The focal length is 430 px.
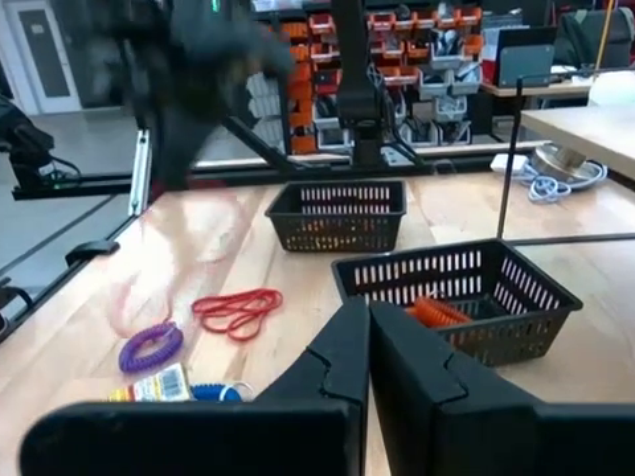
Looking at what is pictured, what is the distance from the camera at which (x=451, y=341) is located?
0.275 m

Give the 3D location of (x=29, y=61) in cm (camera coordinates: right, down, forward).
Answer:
(-282.7, -173.4, 421.5)

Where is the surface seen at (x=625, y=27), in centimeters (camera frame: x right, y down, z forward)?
(190.0, -130.3, 259.4)

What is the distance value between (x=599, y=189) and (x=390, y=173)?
12.25 inches

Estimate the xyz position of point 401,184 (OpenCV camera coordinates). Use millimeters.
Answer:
(105, -67, 535)

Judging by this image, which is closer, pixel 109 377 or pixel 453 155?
pixel 109 377

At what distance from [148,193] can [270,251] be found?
299mm

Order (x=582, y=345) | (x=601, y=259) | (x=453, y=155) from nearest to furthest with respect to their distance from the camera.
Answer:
(x=582, y=345)
(x=601, y=259)
(x=453, y=155)

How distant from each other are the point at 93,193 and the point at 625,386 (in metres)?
0.807

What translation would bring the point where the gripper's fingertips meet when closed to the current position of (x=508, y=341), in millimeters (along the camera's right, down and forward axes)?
(118, 52, 179)

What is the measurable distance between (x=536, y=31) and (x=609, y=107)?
1964 millimetres

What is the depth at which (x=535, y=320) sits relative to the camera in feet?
0.920

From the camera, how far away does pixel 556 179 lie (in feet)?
1.992

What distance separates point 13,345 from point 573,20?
10.870 feet

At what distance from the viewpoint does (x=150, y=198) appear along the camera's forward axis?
0.703 metres

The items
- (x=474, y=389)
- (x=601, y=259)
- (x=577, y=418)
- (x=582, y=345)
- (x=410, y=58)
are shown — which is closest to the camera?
(x=577, y=418)

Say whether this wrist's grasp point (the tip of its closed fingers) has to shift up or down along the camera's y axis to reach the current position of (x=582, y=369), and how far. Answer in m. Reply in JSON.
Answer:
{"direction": "down", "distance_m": 0.076}

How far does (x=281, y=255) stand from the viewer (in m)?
0.499

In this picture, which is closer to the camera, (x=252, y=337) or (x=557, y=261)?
(x=252, y=337)

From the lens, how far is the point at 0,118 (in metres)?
0.698

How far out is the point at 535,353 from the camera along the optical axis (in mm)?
305

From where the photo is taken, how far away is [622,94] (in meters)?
0.544

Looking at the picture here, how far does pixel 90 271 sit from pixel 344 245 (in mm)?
298

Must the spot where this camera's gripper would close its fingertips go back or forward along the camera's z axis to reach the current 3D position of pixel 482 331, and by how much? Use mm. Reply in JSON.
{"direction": "forward", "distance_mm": 166}

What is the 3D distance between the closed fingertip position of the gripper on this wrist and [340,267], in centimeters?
25.3

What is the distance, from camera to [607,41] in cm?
258.2

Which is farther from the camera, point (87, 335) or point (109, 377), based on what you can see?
point (87, 335)
